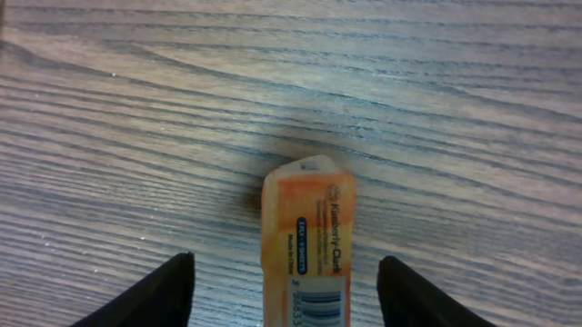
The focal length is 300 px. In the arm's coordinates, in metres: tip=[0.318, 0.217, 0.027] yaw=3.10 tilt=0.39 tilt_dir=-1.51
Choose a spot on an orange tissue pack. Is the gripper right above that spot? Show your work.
Orange tissue pack: at (307, 245)
Spot straight below the gripper: (287, 270)
Offset right in the image ~ 0.005 m
Offset up in the image ~ 0.013 m
Image right, in the arm's axes = (cos(yaw), sin(yaw)) = (cos(3.10), sin(3.10)) = (-0.999, 0.042)
Image up, in the arm's axes = (-sin(yaw), cos(yaw)) = (-0.042, -0.999)
Move = offset right * image right + offset up * image up = 0.005 * (-0.999, 0.042) + 0.013 * (-0.042, -0.999) = (-0.006, -0.013) m
Goal = tip + move = (0.318, 0.217) + (-0.006, -0.013) = (0.312, 0.204) m
Length of the move = sqrt((-0.006)**2 + (-0.013)**2) = 0.014 m
Lined up (within 0.02 m)? 0.014 < 0.02, so yes
